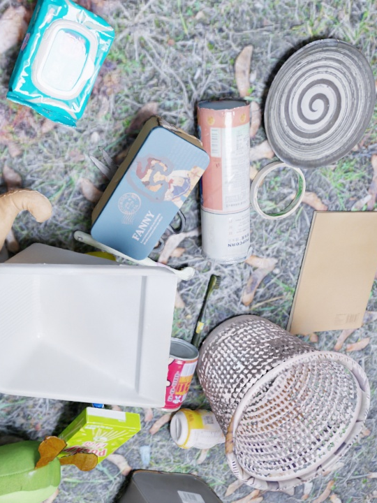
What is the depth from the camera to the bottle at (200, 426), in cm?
103.3
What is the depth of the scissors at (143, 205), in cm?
86.3
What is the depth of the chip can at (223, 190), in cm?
86.2
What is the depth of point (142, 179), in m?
0.785
